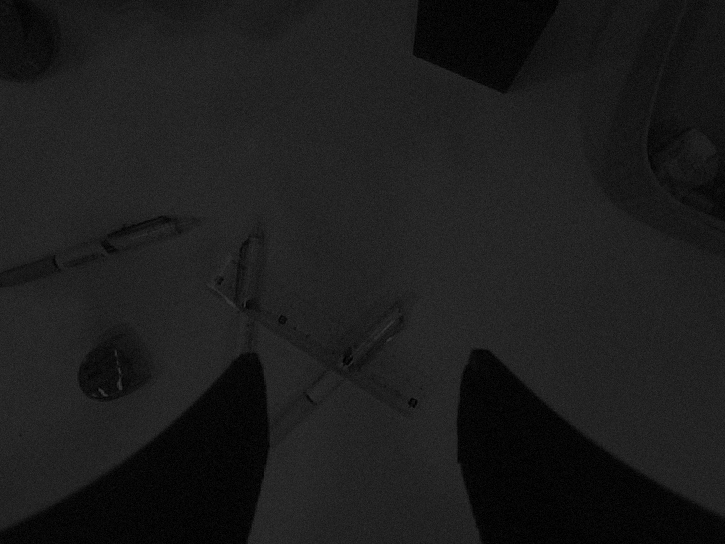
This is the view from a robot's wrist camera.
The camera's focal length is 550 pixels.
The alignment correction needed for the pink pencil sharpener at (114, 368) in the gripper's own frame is 0.154m left and 0.145m down.
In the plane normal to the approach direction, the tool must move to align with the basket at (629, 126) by 0.156m right and 0.006m up.
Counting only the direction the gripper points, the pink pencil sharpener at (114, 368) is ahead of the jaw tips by 0.202m.
